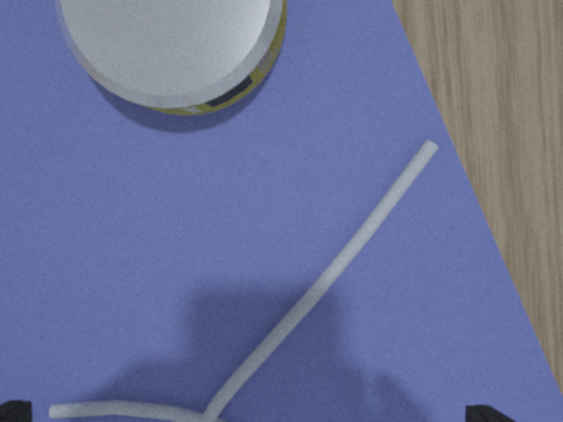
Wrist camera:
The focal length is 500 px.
Tell me the distance between the camera and the spot at pixel column 65, row 301. (Unit: cm) Leave out the unit.
=> 22.7
Checking: how far is the can at column 175, row 48 from my camera right now, in cm? Leave out the unit.
=> 17.8
So how far away from us is the spot at pixel column 195, row 343 in this picture, in cm? Leave out the unit.
=> 22.4
Quick one: depth of the spot at pixel column 259, row 120, in cm? Leave out the unit.
=> 21.4
